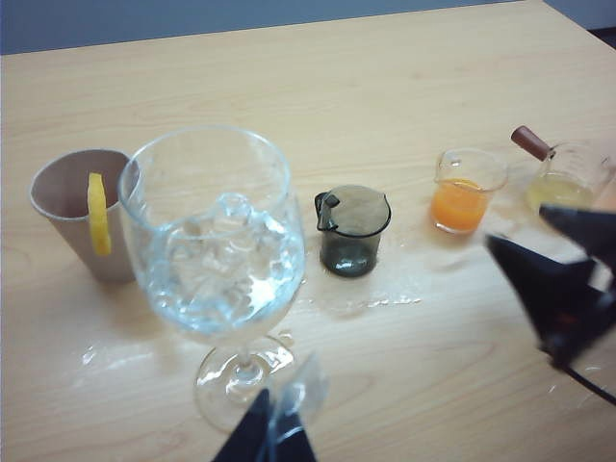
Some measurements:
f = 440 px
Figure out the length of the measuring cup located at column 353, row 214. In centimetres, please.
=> Roughly 7.9 cm
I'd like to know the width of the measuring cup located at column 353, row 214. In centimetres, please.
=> Roughly 4.9 cm
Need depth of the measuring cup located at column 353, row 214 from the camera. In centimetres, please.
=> Roughly 35.8 cm
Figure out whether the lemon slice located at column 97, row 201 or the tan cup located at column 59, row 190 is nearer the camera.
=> The lemon slice
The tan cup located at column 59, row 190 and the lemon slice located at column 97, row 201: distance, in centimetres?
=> Roughly 9.1 cm
